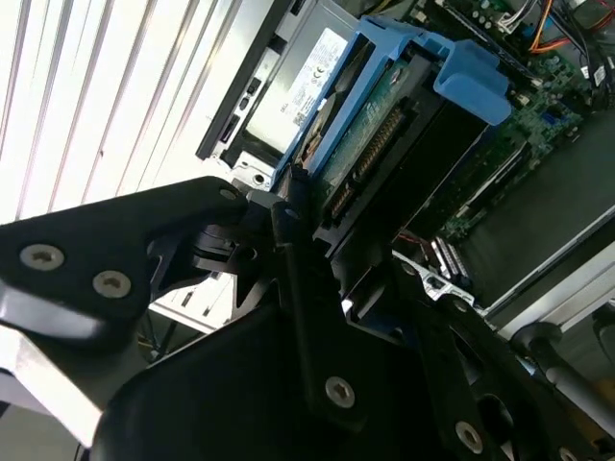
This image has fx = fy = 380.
what is distance between the spot at pixel column 454, row 151 and the spot at pixel column 50, row 15
Measure in centimetres. -> 50.2 centimeters
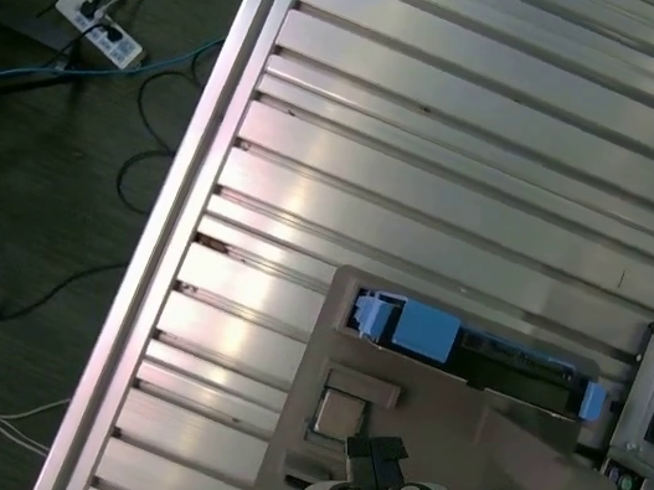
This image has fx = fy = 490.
what is distance between the spot at pixel column 616, row 134 and the spot at pixel column 573, row 87
Measure in centimetres. -> 5.1 centimeters
